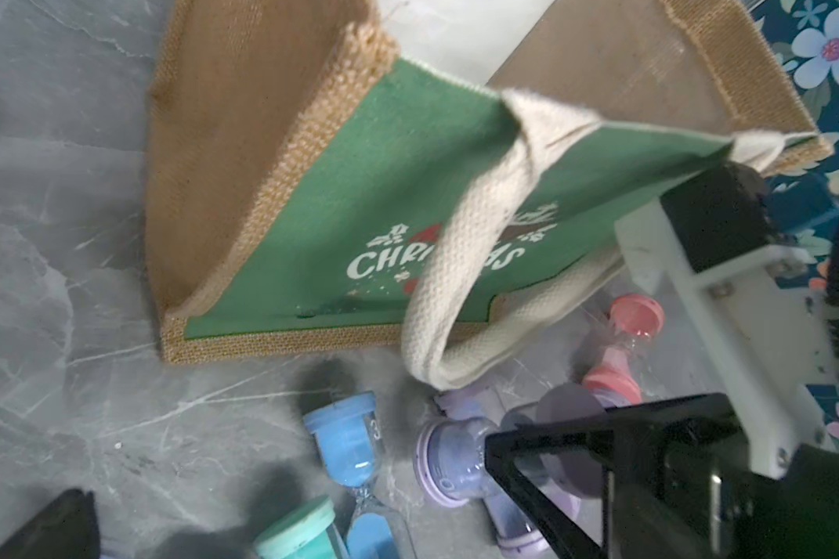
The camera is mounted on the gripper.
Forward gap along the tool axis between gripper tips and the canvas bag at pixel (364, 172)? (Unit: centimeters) 8.6 cm
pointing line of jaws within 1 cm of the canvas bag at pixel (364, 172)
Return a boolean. False
